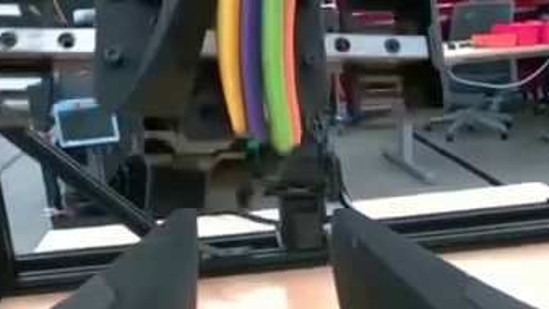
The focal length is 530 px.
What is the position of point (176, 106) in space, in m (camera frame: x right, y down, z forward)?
(-0.032, -0.015, 0.165)

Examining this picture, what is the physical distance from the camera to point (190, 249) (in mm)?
87

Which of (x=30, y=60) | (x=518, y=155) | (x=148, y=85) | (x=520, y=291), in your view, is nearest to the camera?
(x=148, y=85)

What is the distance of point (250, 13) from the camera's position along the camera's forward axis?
4.82 inches

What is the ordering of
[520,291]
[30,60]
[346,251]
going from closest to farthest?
[346,251], [30,60], [520,291]

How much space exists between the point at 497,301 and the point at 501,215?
25.78 inches

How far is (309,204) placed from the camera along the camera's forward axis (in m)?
0.603

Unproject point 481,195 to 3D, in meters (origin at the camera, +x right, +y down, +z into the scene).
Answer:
(0.279, 0.056, 0.756)

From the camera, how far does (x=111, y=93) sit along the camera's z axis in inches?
6.49

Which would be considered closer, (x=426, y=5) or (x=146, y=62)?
(x=146, y=62)

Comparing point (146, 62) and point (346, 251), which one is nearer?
point (346, 251)

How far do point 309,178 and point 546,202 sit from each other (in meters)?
0.328

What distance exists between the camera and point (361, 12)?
218 millimetres

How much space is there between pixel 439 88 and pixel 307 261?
0.426 metres

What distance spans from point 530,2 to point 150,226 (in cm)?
428.4

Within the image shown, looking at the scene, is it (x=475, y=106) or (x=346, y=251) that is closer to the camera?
(x=346, y=251)

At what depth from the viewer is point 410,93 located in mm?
213

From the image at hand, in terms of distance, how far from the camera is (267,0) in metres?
0.121

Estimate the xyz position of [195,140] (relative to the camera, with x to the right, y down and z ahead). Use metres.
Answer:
(-0.029, -0.005, 0.191)

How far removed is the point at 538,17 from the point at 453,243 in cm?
367.3

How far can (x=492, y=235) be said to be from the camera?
63.2 centimetres

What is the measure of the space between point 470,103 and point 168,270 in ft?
13.494

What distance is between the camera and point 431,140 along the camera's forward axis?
12.636 ft
